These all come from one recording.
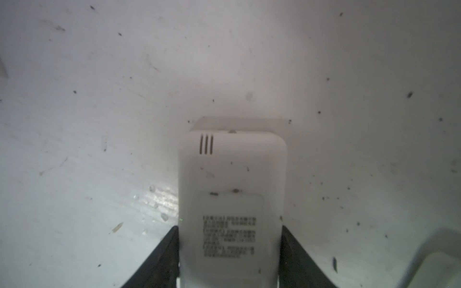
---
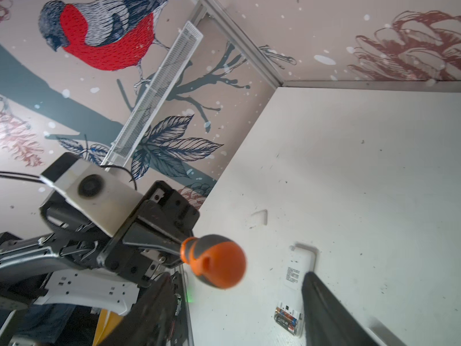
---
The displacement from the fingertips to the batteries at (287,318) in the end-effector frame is 86 mm to the right, 273 mm down and 126 mm forward.
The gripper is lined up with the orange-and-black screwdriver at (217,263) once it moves 9 mm to the left and 6 mm up.
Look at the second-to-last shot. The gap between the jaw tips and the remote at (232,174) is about 41 mm.
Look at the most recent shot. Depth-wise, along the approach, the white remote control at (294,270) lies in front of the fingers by 177 mm.
